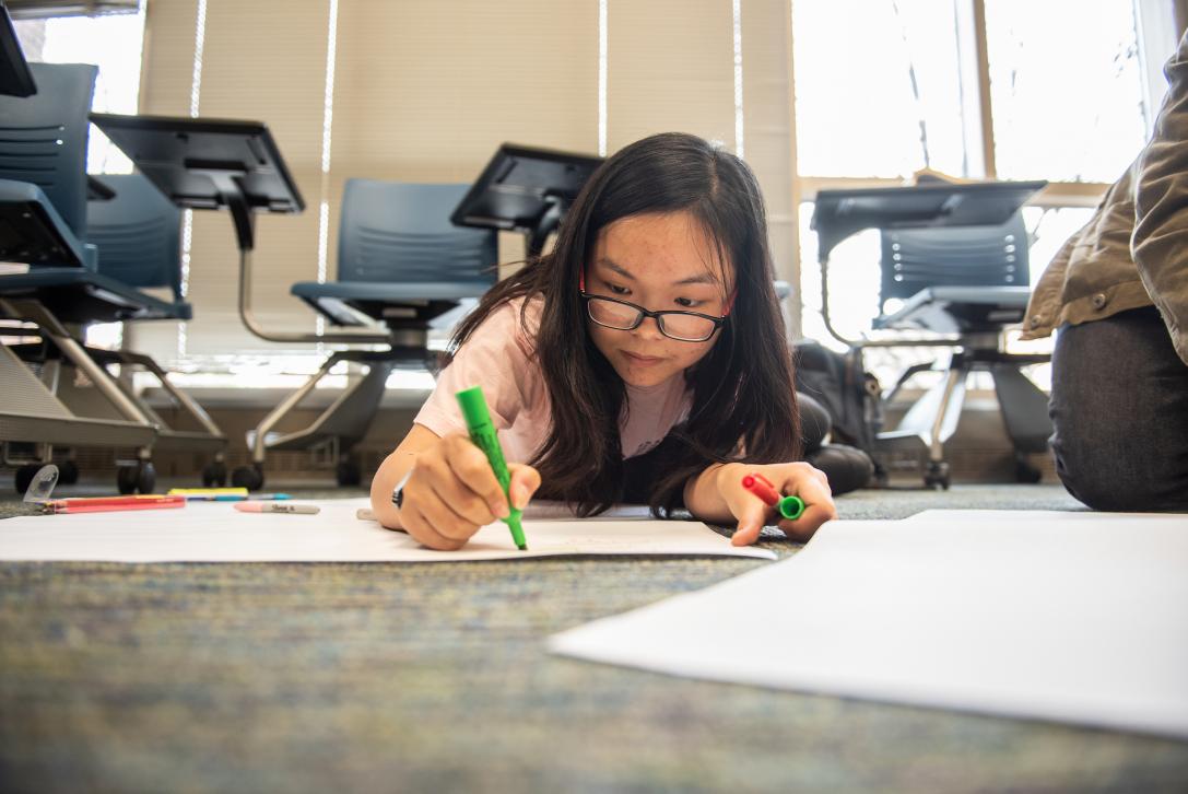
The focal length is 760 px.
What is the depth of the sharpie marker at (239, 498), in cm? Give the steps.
Edges: (185, 497), (294, 498)
Real size across the view: about 15.4 cm
Size in pixels = sqrt((294 - 185)^2 + (498 - 497)^2) = 109 px
Distance from the camera = focal length * real size / size in pixels = 760 * 15.4 / 109 = 107.4 cm
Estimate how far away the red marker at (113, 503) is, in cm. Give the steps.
Edges: (42, 507), (186, 500)
Real size across the view: about 16.0 cm
Size in pixels = sqrt((186 - 42)^2 + (507 - 500)^2) = 144 px
Distance from the camera = focal length * real size / size in pixels = 760 * 16.0 / 144 = 84.4 cm
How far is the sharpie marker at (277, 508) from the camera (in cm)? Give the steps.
Edges: (233, 506), (320, 509)
Real size across the view: about 9.6 cm
Size in pixels = sqrt((320 - 233)^2 + (509 - 506)^2) = 87 px
Distance from the camera = focal length * real size / size in pixels = 760 * 9.6 / 87 = 83.9 cm
